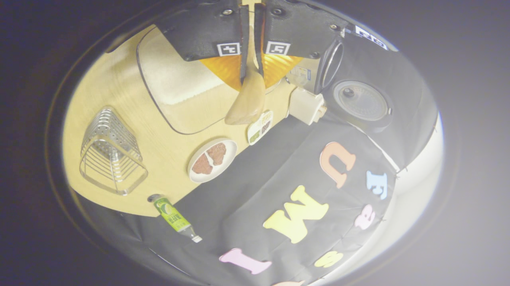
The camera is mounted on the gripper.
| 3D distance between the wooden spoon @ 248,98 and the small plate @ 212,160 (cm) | 39.0 |
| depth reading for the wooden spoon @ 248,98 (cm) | 9.8 |
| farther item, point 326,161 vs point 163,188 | point 326,161 |
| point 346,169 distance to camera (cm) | 69.8 |
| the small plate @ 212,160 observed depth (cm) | 43.9 |
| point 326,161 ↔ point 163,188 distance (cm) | 88.9 |
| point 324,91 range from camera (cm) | 31.1 |
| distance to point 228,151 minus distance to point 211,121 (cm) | 15.2 |
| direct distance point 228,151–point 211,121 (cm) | 18.9 |
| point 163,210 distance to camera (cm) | 26.8 |
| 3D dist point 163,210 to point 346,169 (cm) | 103.8 |
